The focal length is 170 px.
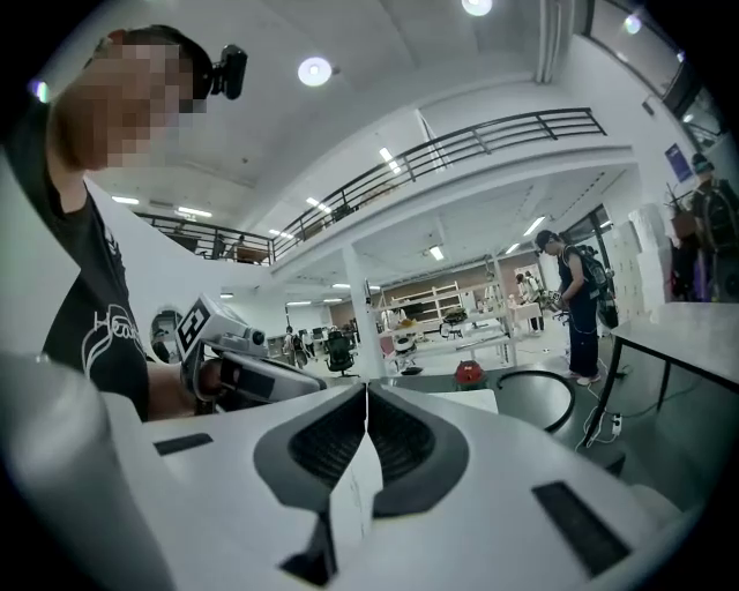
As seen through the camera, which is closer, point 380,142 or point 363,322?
point 363,322

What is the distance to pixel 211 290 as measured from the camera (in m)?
1.730

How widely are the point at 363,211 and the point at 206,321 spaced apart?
113.55 inches

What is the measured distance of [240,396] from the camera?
0.473 ft

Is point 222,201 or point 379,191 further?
point 222,201

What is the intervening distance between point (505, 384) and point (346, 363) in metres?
2.918

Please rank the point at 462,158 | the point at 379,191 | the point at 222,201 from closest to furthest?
the point at 462,158, the point at 379,191, the point at 222,201

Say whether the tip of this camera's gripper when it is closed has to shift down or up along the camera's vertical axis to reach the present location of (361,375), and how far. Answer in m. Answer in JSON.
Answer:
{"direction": "down", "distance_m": 1.487}

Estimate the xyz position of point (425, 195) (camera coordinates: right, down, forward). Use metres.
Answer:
(0.821, -1.496, 2.228)

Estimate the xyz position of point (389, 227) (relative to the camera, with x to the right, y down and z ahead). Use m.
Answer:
(0.343, -1.148, 2.661)

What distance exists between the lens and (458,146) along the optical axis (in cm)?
209.8

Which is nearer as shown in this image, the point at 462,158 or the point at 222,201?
the point at 462,158

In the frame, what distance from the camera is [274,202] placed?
4.366m

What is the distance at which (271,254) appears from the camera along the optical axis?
427.0 cm

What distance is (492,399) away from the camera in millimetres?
424

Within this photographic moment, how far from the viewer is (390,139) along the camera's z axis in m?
3.575

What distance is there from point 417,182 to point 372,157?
120.93 inches

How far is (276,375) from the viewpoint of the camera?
0.138 metres

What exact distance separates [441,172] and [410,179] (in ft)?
1.949

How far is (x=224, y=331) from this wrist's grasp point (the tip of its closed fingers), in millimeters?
162

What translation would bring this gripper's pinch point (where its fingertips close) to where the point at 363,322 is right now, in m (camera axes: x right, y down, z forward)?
(-0.073, 0.310, 2.670)

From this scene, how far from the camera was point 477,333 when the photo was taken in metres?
2.536

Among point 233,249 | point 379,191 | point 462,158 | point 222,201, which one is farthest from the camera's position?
point 222,201

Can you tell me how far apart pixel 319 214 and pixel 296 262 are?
3.857 feet

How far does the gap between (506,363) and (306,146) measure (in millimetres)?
5814

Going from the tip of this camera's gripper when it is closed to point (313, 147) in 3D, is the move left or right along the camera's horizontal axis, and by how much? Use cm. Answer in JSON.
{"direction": "left", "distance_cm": 124.1}

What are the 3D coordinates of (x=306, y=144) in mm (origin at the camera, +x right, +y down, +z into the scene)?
(-1418, -3582, 3135)
